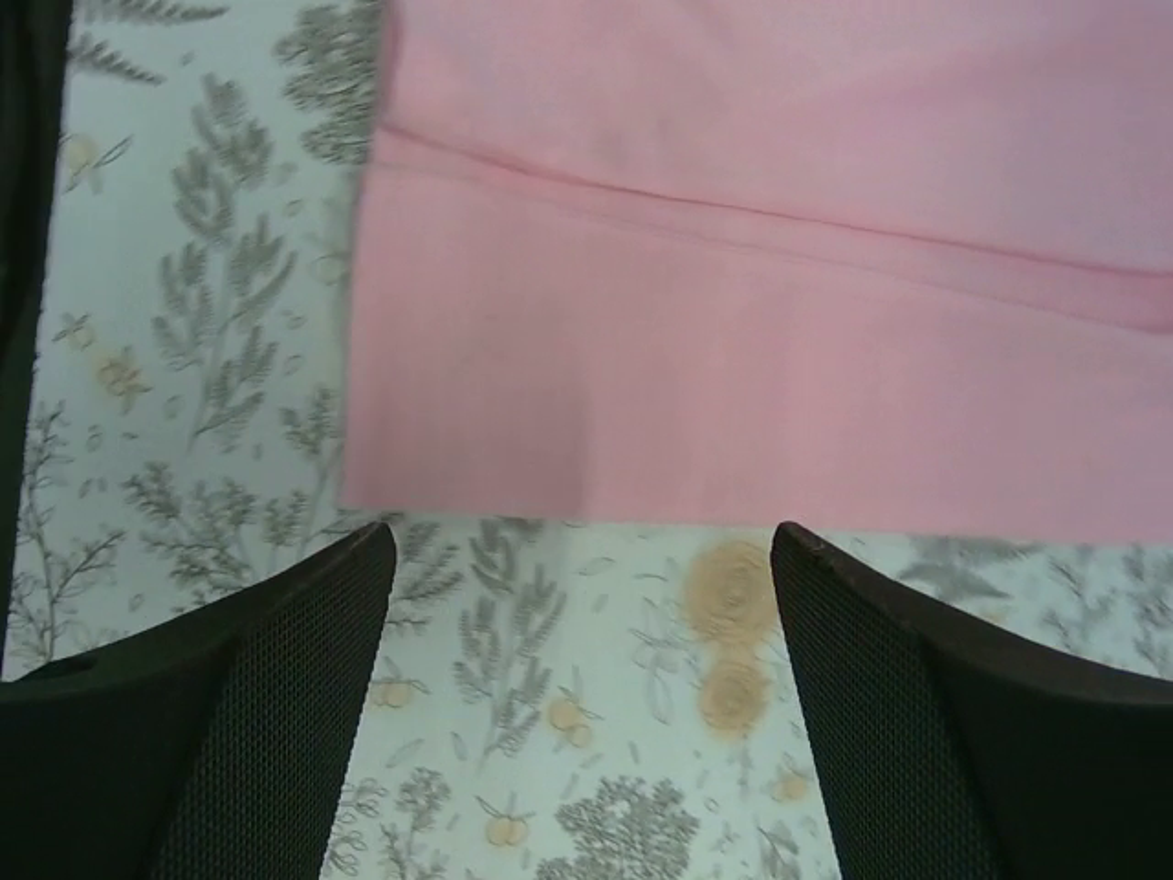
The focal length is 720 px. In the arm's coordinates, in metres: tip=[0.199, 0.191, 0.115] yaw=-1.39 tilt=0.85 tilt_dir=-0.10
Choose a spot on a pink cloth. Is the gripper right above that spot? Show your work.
Pink cloth: pixel (820, 264)
Going straight down, the gripper lands at: (497, 485)
Error right in the picture ≈ 0.122 m
Error up in the picture ≈ 0.079 m
Picture right, in the arm's axes = (cos(yaw), sin(yaw)) = (cos(-1.39), sin(-1.39)) = (0.180, -0.984)
Picture up, in the arm's axes = (-sin(yaw), cos(yaw)) = (0.984, 0.180)
Move = error right × picture right + error up × picture up = 0.122 × (0.180, -0.984) + 0.079 × (0.984, 0.180) = (0.100, -0.106) m
Goal = tip + move = (0.199, 0.191) + (0.100, -0.106) = (0.299, 0.085) m
Length of the move = √(0.100² + (-0.106)²) = 0.146 m
Lined up (within 0.02 m)? 0.146 ≥ 0.02, so no
